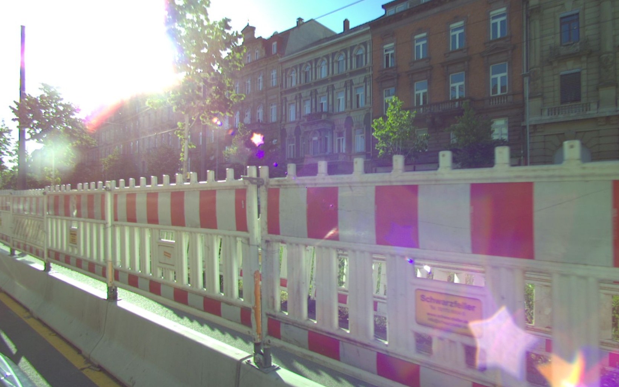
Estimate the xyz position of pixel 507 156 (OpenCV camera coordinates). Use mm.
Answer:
(11522, -2075, 21728)

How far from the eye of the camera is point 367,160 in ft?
110

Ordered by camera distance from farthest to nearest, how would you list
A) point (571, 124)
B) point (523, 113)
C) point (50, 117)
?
point (523, 113) → point (571, 124) → point (50, 117)

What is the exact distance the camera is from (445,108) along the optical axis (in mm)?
27815

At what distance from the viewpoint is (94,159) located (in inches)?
3138

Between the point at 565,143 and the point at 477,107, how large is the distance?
6.08 meters

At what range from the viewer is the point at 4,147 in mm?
21475

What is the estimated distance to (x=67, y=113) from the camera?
1569 cm

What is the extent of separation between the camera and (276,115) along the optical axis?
41.8 meters

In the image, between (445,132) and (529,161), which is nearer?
(529,161)

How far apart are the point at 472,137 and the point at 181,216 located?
60.8 ft

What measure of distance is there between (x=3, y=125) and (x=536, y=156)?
32.6 m

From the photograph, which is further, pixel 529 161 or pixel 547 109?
pixel 547 109

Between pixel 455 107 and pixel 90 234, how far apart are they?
81.8ft

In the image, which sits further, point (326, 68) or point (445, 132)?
point (445, 132)

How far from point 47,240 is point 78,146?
13181 mm

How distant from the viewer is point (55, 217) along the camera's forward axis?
181 inches

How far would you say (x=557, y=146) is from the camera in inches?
938

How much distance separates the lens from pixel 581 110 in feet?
74.0

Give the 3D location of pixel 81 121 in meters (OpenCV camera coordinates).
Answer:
(-9.37, -2.86, 15.41)

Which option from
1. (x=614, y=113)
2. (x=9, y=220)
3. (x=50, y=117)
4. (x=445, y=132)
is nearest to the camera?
(x=9, y=220)

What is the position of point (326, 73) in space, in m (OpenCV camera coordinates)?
(0.09, -0.57, 1.82)

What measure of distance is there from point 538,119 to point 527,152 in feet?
7.31
